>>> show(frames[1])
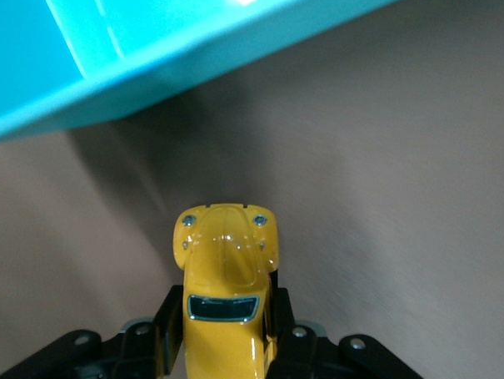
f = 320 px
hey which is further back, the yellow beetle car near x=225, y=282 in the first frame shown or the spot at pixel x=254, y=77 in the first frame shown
spot at pixel x=254, y=77 in the first frame shown

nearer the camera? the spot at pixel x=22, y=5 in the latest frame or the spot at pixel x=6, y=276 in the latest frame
spot at pixel x=22, y=5 in the latest frame

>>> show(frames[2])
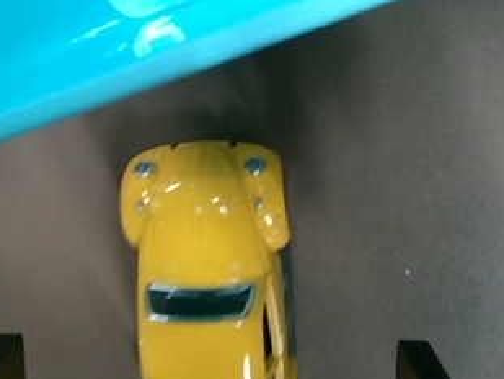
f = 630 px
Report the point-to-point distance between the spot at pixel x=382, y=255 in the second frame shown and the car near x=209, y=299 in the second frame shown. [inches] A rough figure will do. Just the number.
2

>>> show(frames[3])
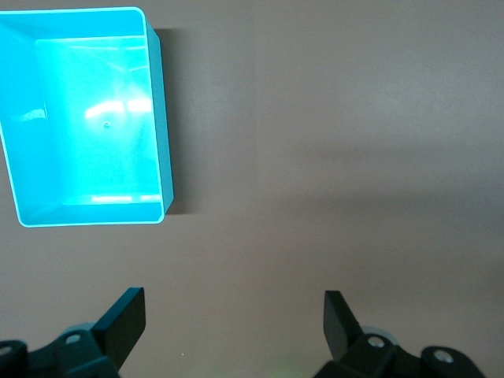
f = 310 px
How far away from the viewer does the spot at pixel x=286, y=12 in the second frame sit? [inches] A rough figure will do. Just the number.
6

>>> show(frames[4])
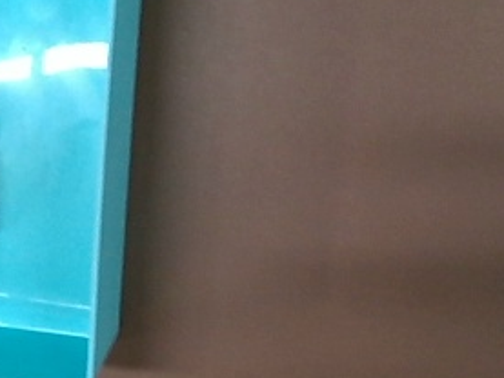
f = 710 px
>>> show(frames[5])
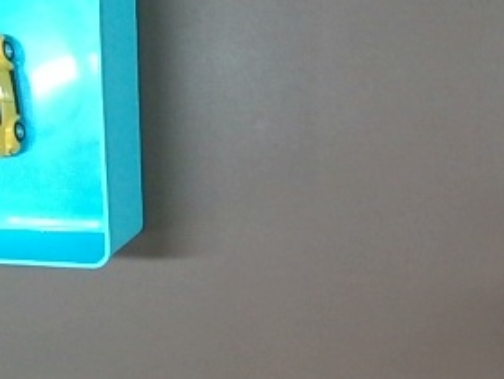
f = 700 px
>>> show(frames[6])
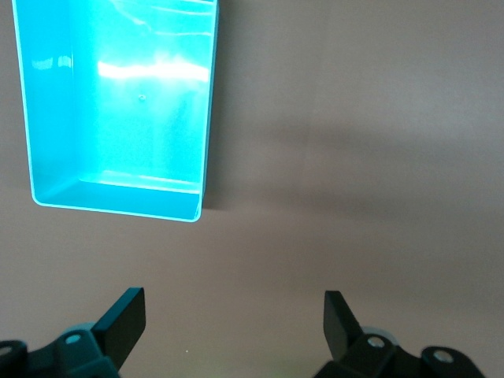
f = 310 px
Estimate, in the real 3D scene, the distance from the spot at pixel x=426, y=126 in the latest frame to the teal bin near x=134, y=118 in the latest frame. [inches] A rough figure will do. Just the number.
19

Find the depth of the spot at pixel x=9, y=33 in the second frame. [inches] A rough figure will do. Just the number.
5

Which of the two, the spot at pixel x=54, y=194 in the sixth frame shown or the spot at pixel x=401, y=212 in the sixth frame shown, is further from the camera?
spot at pixel x=401, y=212 in the sixth frame shown

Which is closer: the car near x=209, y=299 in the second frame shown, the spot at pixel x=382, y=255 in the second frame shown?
car near x=209, y=299 in the second frame shown

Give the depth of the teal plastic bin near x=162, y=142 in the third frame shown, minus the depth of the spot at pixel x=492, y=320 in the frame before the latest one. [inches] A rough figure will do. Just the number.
-3

